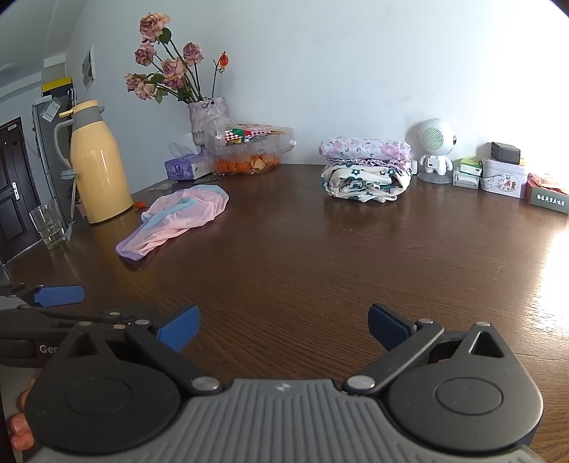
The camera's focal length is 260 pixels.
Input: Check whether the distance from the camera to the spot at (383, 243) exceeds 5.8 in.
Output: Yep
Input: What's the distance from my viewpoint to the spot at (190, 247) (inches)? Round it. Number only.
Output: 14
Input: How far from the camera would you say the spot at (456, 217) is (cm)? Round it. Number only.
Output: 34
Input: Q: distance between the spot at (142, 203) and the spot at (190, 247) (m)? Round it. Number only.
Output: 0.34
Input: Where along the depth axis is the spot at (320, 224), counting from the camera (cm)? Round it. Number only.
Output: 37
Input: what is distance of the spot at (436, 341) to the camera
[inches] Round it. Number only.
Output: 3
